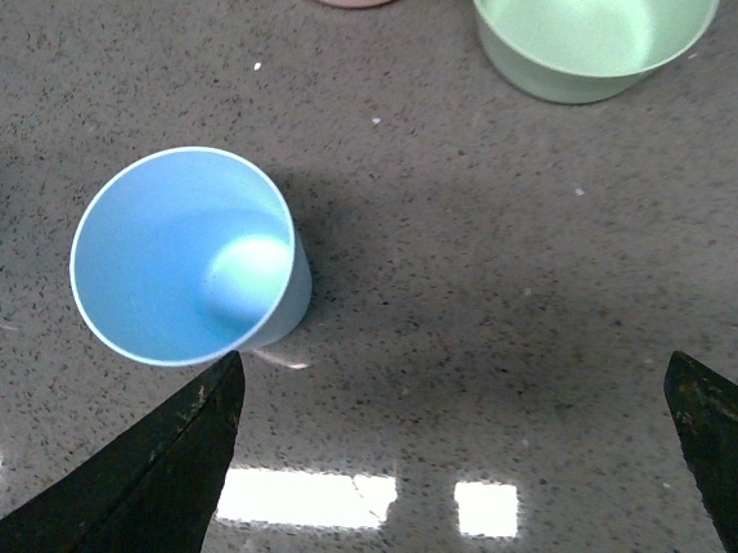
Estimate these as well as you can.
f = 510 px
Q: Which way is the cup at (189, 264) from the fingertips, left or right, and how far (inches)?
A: 4.2 in left.
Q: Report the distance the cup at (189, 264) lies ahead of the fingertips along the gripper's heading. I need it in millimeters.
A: 124 mm from the fingertips.
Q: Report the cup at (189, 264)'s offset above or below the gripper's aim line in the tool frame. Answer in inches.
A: It's 2.1 in down in the gripper's frame.
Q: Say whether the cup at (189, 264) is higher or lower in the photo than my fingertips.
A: The cup at (189, 264) is higher in the photo.
